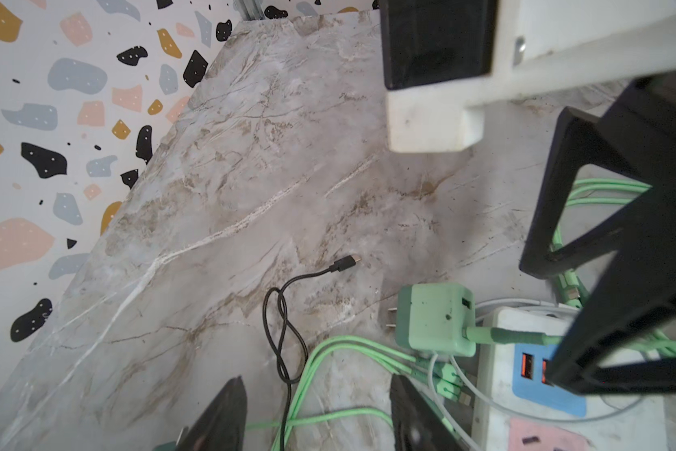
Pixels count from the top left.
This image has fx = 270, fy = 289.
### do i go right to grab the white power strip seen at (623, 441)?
yes

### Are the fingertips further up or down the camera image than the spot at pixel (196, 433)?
up

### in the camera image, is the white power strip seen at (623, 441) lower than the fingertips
yes

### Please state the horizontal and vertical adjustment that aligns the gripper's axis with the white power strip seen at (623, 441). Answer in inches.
right: 6.0; down: 2.3

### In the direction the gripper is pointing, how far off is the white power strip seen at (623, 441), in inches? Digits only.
0.6

